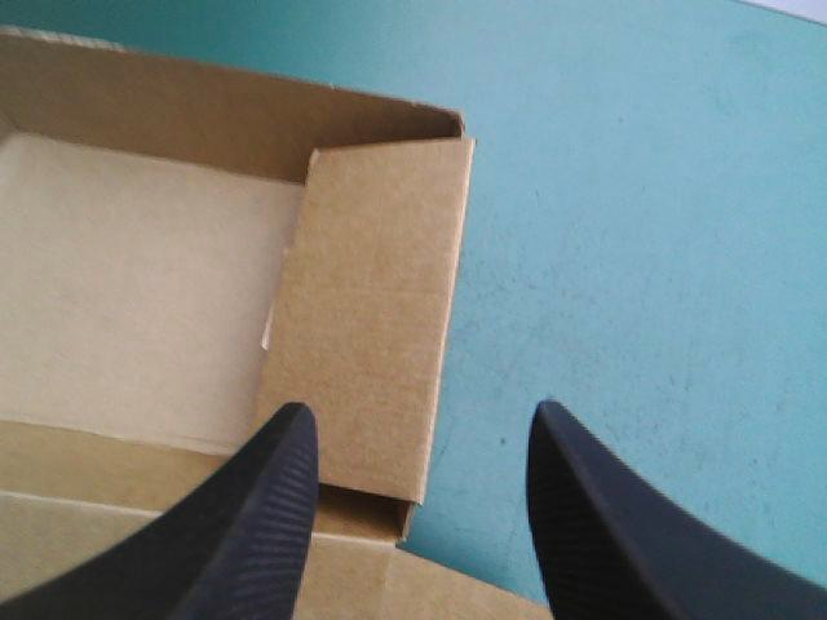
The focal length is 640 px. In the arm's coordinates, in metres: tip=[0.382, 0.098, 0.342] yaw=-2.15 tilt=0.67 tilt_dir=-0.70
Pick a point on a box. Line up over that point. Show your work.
Box: pixel (230, 242)
Going straight down, the gripper lands at: (379, 461)
Error right in the picture ≈ -0.090 m
Error up in the picture ≈ 0.131 m
Picture right, in the arm's axes = (cos(yaw), sin(yaw)) = (cos(-2.15), sin(-2.15)) = (-0.547, -0.837)
Picture up, in the arm's axes = (-sin(yaw), cos(yaw)) = (0.837, -0.547)
Move = error right × picture right + error up × picture up = -0.090 × (-0.547, -0.837) + 0.131 × (0.837, -0.547) = (0.159, 0.004) m
Target = tip + move = (0.382, 0.098) + (0.159, 0.004) = (0.541, 0.102) m
Distance to move = √(0.159² + 0.004²) = 0.159 m
Lined up before the move (within 0.02 m)? 0.159 ≥ 0.02, so no
